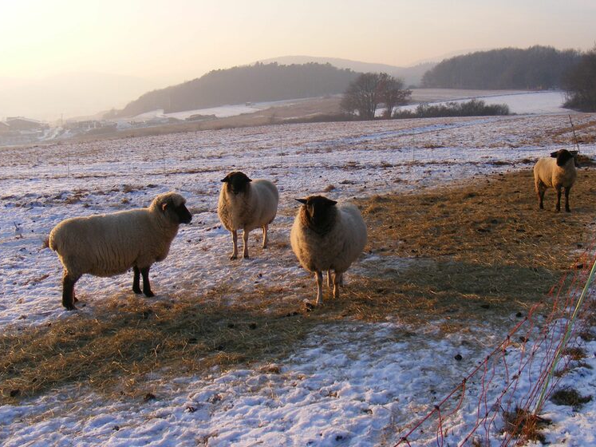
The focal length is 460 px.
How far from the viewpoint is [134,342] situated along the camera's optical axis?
21.6 feet

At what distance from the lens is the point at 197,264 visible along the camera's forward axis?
1006 centimetres

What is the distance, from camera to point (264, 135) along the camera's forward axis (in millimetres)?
49297

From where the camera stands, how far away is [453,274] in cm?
832

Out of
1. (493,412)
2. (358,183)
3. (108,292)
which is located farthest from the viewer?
(358,183)

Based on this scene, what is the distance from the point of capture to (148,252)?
8.64m

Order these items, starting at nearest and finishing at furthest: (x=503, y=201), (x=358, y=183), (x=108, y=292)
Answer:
(x=108, y=292)
(x=503, y=201)
(x=358, y=183)

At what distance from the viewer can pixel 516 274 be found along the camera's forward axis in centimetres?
812

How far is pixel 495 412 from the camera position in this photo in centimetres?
450

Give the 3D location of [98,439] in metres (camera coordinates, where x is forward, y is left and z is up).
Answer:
(4.66, 2.02, -2.18)

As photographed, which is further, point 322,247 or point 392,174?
point 392,174

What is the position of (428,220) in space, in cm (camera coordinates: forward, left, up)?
(1182, -337, 7)

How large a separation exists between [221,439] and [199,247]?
718cm

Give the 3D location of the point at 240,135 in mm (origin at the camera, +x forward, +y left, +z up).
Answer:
(50965, 6361, 9767)

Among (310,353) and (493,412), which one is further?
(310,353)

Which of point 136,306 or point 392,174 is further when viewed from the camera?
point 392,174

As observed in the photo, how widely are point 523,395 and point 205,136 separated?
5111cm

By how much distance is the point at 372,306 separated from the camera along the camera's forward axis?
287 inches

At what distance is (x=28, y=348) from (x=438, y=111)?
76.9 metres

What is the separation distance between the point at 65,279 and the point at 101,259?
26.8 inches

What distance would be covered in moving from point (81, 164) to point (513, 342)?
30832 mm

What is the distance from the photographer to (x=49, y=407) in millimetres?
5282

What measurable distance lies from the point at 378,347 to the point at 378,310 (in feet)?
3.95
